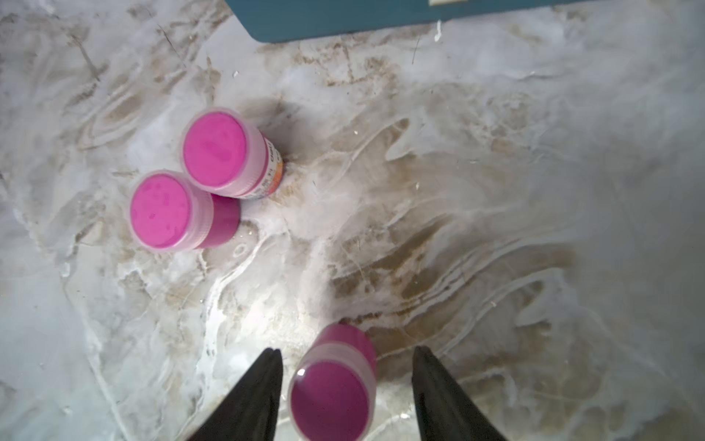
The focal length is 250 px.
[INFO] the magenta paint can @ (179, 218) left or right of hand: Left
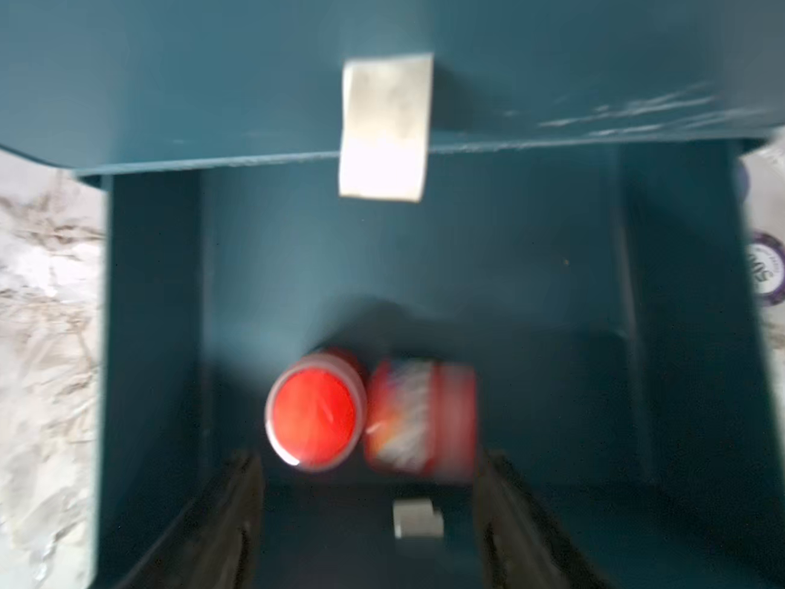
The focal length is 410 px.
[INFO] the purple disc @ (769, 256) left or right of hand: Right
